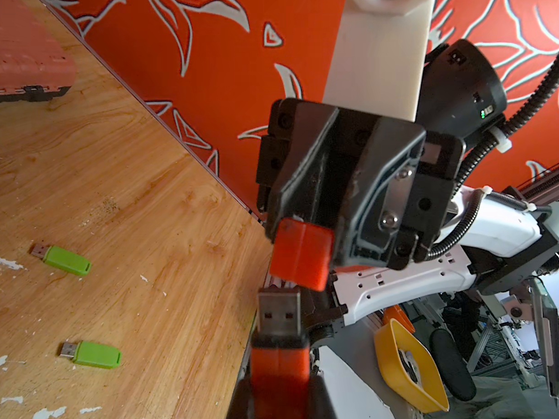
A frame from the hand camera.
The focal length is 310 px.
How far into the scene is the spot at column 334, row 111, counting from the camera?
Answer:
Approximately 0.150 m
Range to the spot at column 1, row 97?
Answer:
Approximately 0.379 m
distance from camera to the orange usb drive at pixel column 279, row 380?
Answer:
Approximately 0.082 m
How far from the camera would you say the spot at column 118, row 47 is?
Answer:
Approximately 0.653 m
Could you tell me how far apart the orange usb drive at pixel column 279, row 380 and the spot at column 367, row 384 really are?
Answer:
Approximately 0.696 m
Length of the straight line joining the spot at column 334, row 111 and the spot at column 402, row 77?
Answer:
Approximately 0.041 m
Which is further off, the spot at column 367, row 384 or the spot at column 12, row 191?
Answer:
The spot at column 367, row 384
